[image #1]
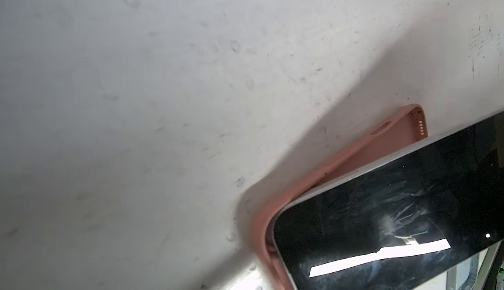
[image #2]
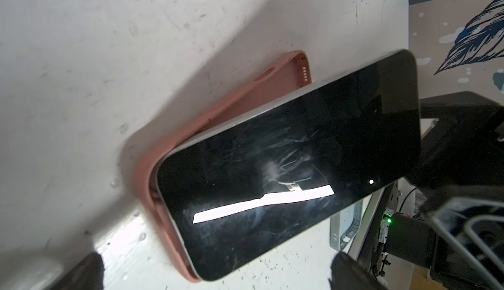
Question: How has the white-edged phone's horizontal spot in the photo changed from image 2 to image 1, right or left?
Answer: right

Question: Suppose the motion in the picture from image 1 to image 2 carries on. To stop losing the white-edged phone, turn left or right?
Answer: left

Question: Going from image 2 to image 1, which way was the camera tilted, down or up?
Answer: up

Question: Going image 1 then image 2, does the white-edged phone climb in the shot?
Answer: yes

